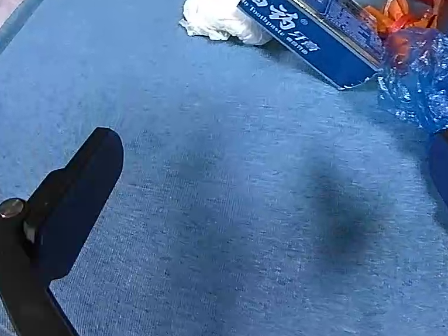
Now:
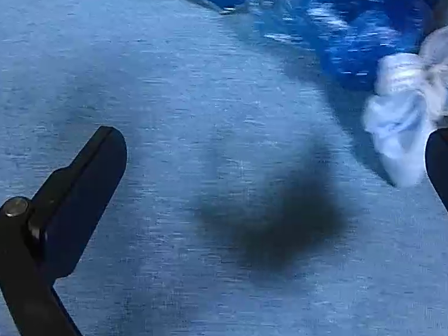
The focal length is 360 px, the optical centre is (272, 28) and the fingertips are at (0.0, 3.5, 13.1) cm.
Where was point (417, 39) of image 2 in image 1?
out of view
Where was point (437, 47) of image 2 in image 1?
out of view
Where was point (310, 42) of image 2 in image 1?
[423, 122]
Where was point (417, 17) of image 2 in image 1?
out of view
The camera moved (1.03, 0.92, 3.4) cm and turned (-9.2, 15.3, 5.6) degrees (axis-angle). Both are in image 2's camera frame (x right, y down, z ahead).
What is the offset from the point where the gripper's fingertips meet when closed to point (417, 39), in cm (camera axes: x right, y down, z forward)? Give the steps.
In image 1: out of view, so can't triangulate
Depth by eye ≈ 15.8 cm
Right of the camera ≈ 6.7 cm
Down from the camera ≈ 0.5 cm
Offset = (right, down, depth) − fingertips = (6.7, 0.5, 15.8) − (0.0, 3.5, 13.1) = (6.7, -3.0, 2.7) cm
If I closed now, would that point be between the fingertips? no
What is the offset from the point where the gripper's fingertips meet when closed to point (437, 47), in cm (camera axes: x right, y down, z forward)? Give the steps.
In image 1: out of view, so can't triangulate
Depth by eye ≈ 16.0 cm
Right of the camera ≈ 7.9 cm
Down from the camera ≈ 0.9 cm
Offset = (right, down, depth) − fingertips = (7.9, 0.9, 16.0) − (0.0, 3.5, 13.1) = (7.9, -2.6, 2.9) cm
If I closed now, would that point be between the fingertips? no
